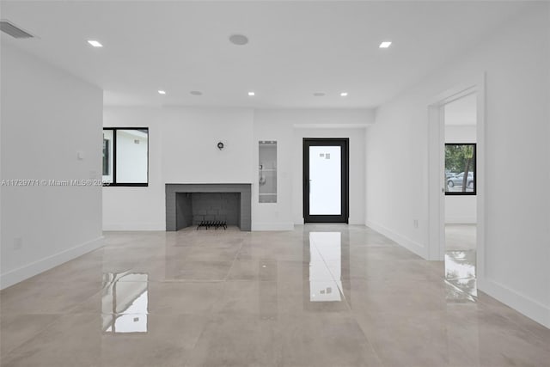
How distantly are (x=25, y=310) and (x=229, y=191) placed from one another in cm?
398

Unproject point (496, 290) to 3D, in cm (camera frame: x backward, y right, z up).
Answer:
(-275, 209, -101)

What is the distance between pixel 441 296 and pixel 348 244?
86.4 inches

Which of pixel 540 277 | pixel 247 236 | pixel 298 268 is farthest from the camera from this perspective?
pixel 247 236

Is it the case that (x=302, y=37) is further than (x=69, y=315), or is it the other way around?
(x=302, y=37)

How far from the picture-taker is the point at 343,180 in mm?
7207

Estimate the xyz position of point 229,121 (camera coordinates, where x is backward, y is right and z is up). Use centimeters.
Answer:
(-616, -97, 131)

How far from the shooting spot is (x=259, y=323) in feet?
7.36

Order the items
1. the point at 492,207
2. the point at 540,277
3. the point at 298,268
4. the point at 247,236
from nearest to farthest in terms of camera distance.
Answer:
the point at 540,277
the point at 492,207
the point at 298,268
the point at 247,236

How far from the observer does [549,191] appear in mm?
2252

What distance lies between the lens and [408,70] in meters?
3.87

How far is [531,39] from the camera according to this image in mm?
2412

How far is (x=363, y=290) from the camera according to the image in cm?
292

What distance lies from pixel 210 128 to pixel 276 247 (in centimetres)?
294

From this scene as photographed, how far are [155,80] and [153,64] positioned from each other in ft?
2.18

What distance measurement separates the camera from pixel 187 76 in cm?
421

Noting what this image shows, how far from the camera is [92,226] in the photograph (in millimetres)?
4562

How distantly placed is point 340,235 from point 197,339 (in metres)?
4.08

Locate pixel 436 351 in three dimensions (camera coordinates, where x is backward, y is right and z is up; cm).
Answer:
(-188, 105, -109)

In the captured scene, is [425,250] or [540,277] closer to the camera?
[540,277]

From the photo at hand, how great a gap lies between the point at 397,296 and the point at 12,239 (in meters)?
4.10

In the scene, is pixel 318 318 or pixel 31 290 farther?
pixel 31 290

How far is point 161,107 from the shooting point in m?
6.14
